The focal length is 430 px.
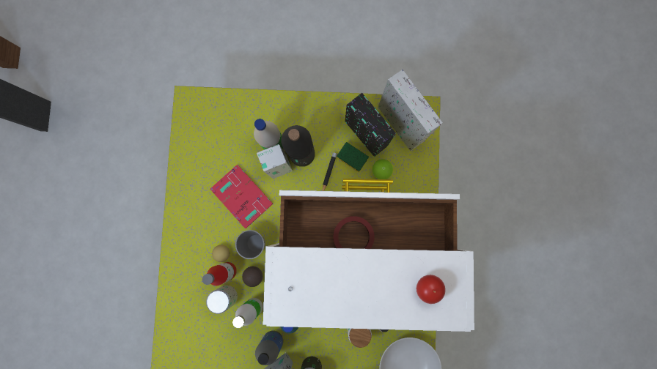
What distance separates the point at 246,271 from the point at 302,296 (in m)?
0.482

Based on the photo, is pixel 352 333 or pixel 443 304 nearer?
pixel 443 304

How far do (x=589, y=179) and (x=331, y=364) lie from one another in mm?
1556

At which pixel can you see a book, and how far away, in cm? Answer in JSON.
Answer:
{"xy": [241, 196], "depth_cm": 144.1}

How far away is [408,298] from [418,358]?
0.569 meters

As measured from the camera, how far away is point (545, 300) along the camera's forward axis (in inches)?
79.51

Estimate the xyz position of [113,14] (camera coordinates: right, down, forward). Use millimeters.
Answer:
(-1103, -874, 2192)

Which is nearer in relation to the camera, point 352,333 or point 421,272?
point 421,272

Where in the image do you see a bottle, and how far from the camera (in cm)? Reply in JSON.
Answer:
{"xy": [248, 312], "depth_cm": 125.1}

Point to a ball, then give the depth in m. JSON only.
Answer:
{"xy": [221, 253], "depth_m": 1.380}

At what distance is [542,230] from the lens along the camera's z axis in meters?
2.053

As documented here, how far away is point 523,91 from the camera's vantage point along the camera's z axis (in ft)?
6.969

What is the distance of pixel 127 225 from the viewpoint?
6.825ft

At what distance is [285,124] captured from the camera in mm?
1478

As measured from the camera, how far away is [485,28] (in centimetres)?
215.9

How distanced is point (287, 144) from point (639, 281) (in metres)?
1.874

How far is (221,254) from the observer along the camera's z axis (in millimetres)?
1381

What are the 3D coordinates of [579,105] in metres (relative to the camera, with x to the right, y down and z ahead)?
(1.242, -0.390, 2.113)

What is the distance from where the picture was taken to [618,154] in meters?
2.086

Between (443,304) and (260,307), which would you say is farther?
(260,307)
